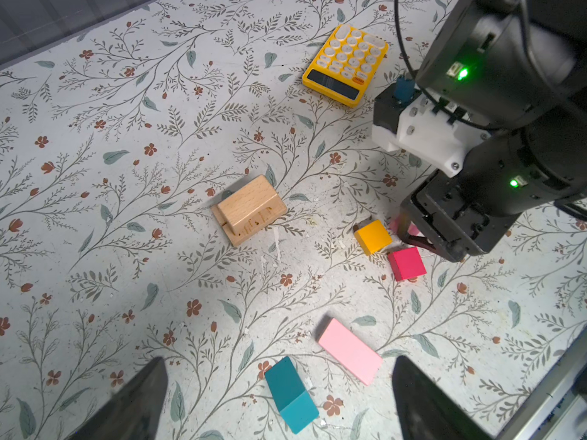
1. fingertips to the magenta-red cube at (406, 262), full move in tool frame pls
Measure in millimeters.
Right by 144 mm, down by 79 mm, forward by 178 mm.
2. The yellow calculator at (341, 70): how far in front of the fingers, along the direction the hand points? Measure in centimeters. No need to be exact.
Roughly 36 cm.
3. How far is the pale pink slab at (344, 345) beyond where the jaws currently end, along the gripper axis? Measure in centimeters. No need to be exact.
Roughly 12 cm.
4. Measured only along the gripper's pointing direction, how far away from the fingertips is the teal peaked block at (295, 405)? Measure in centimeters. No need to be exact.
Roughly 8 cm.
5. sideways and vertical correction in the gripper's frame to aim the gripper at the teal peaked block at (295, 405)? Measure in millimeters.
Right by 16 mm, down by 155 mm.
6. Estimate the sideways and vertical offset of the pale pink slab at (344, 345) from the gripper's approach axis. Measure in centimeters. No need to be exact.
Right by 7 cm, down by 13 cm.
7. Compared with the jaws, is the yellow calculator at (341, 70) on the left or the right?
Right.
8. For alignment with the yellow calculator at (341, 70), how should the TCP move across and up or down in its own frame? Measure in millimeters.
Right by 95 mm, up by 103 mm.
